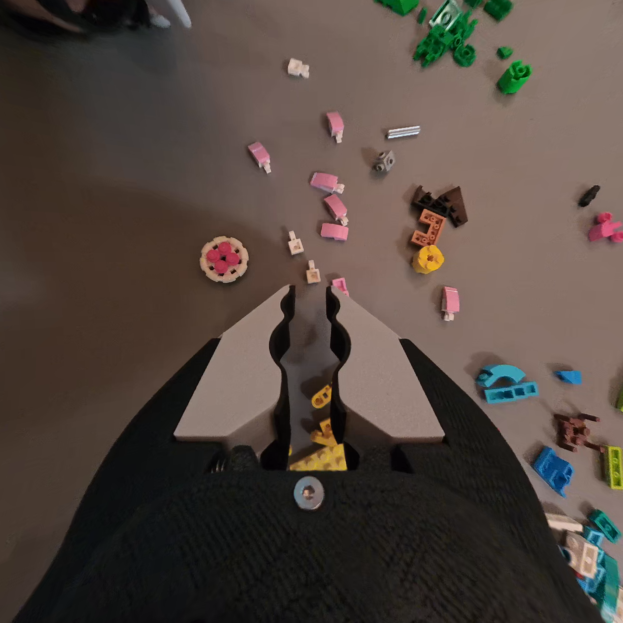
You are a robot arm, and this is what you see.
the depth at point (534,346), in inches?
6.7
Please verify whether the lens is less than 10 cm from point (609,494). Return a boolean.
false
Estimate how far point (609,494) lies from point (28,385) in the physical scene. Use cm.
35.2
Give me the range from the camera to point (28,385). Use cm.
14.8
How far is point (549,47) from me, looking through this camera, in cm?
19.7
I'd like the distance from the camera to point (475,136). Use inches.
7.3
